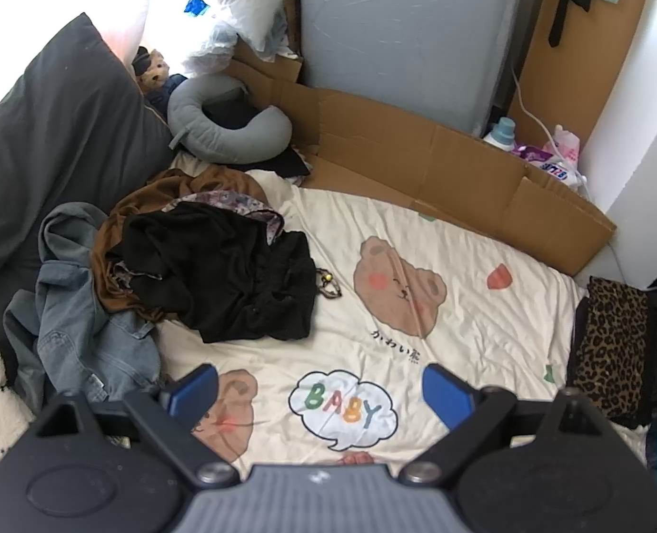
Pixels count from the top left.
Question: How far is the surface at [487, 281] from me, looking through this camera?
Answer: Approximately 666 mm.

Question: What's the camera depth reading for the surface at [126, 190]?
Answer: Depth: 633 mm.

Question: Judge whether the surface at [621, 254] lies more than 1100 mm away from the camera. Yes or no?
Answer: no

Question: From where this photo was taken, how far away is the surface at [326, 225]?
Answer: That's 735 mm.

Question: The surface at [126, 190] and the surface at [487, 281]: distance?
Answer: Around 772 mm, point to point.

